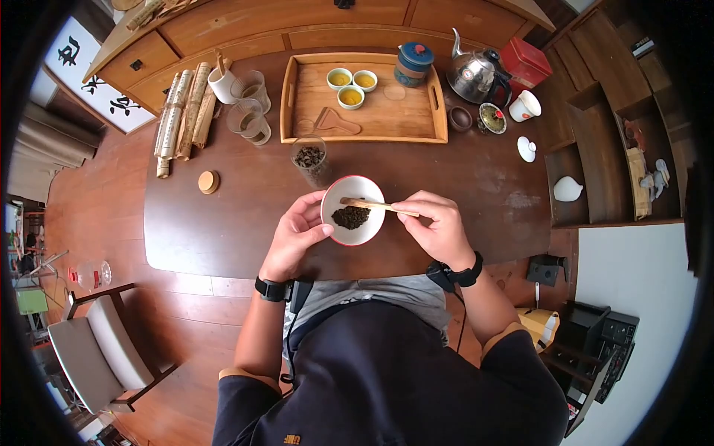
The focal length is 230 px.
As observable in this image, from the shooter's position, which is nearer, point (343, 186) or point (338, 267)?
point (343, 186)

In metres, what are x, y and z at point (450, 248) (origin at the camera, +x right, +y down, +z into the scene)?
(0.145, 0.043, 0.324)

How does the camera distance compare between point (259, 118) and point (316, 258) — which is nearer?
point (259, 118)

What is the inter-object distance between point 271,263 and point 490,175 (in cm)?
53.7

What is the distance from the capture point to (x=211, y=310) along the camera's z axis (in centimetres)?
103.3

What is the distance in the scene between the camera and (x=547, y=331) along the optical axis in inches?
38.34

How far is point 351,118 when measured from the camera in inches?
18.69

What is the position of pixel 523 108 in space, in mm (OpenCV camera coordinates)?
(470, -312, 449)

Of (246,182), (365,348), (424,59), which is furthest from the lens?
(246,182)

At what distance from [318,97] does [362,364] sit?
53.8 centimetres

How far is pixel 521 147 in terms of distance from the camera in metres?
0.500

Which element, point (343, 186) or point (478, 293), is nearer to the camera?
point (478, 293)

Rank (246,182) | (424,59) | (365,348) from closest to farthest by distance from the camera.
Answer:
(365,348) < (424,59) < (246,182)

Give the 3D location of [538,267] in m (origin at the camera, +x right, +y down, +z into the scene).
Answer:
(1.346, 0.343, 1.250)

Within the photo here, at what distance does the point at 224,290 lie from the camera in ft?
3.402

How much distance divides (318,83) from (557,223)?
6.572 feet

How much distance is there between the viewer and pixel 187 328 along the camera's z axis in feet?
3.215

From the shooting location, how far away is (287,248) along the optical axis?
1.143ft

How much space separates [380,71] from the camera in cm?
49.0

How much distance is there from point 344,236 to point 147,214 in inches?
22.25

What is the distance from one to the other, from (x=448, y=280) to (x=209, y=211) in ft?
1.752

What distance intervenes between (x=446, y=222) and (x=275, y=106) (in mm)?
482

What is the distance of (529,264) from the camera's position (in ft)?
4.136
